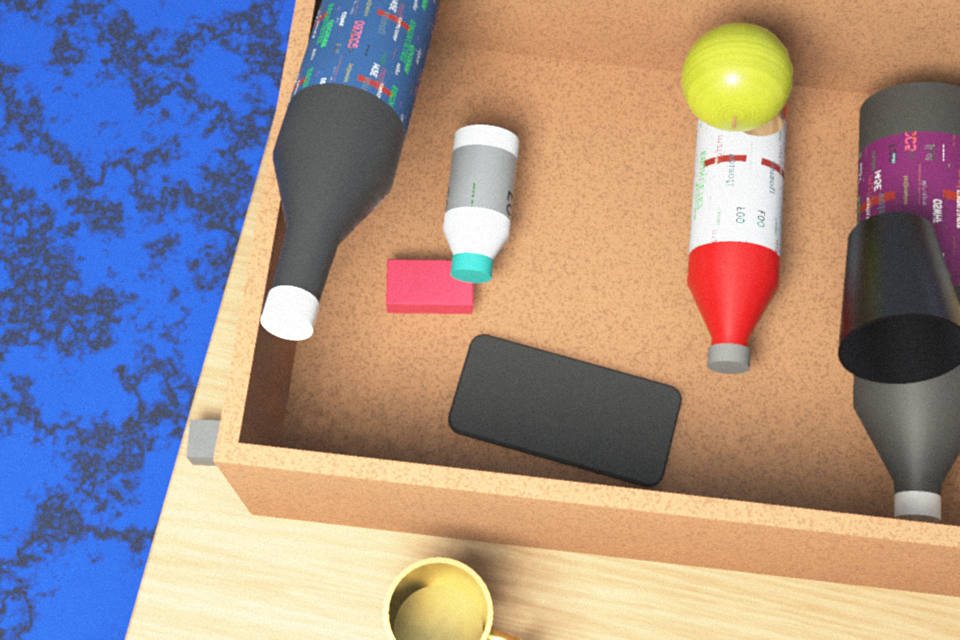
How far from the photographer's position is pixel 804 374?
0.992m

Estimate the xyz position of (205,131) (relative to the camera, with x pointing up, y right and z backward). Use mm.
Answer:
(290, -423, -2078)

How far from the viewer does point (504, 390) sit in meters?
0.973

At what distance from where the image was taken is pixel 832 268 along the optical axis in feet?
3.346

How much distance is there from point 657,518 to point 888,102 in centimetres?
38.3

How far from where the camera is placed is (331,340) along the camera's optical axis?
990 mm

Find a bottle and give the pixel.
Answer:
(479,199)

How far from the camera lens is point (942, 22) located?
0.963 metres

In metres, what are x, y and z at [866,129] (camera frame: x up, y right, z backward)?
(0.141, 0.286, -0.998)

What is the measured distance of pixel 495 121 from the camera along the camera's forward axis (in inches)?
41.40

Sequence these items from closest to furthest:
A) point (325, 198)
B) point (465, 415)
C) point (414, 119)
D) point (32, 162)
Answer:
point (325, 198), point (465, 415), point (414, 119), point (32, 162)

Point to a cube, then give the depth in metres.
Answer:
(202, 442), 0.939 metres

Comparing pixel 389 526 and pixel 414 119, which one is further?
pixel 414 119

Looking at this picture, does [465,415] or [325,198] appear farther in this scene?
[465,415]

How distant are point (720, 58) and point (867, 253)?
0.160 meters

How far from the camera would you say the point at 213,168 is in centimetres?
205.8

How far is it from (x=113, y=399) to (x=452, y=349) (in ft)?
3.534

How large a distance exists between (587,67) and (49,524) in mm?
1164

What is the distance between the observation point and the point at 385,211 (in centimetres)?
102.4
